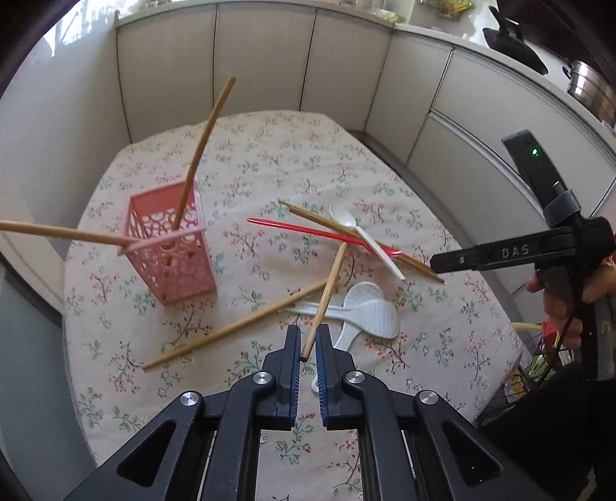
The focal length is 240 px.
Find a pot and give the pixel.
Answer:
(592, 89)

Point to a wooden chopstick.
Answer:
[327,292]

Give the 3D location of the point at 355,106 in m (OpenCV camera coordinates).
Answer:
(0.241, -0.853, 1.000)

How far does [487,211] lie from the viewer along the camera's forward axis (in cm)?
65.4

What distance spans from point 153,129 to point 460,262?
1.146 m

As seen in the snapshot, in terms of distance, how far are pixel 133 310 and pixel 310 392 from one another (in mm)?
210

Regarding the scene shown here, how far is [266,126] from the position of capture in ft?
1.591

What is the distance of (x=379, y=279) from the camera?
0.288 m

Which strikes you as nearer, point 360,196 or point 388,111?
point 360,196

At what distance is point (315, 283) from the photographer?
263 millimetres

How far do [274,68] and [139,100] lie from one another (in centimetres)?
58.1

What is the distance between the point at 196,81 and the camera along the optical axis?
64.1 cm

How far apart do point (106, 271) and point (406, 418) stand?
340 mm

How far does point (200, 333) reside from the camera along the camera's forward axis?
0.215 metres

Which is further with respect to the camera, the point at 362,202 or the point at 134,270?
the point at 362,202

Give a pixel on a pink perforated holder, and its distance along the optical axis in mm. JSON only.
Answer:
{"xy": [173, 246], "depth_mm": 165}

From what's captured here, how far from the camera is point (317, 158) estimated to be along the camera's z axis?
0.434m

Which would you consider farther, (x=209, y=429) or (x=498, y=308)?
(x=498, y=308)

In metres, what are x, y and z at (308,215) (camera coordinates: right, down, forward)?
(-0.001, -0.069, 0.291)

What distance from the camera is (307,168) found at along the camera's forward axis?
407mm
